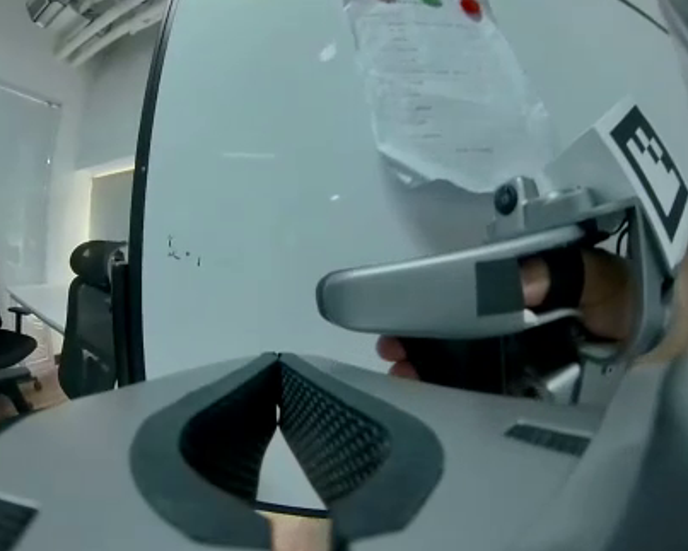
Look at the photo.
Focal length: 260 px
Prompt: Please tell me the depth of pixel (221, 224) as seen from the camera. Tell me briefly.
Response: 22.9 cm from the camera.

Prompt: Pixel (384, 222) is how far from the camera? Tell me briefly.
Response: Close to 24.1 cm.

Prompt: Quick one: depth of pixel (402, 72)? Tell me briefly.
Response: Looks like 21.6 cm.

